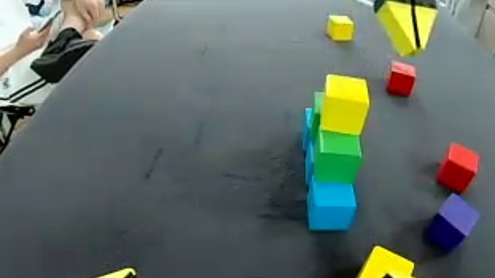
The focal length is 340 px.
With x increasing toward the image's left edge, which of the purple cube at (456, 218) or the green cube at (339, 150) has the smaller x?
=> The purple cube.
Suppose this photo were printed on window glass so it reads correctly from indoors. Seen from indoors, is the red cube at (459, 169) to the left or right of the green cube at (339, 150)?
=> Right.
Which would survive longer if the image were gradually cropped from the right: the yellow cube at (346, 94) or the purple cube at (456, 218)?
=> The yellow cube.
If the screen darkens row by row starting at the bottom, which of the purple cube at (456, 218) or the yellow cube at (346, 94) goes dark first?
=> The purple cube.
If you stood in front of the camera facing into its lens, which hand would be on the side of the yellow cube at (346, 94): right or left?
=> Left.
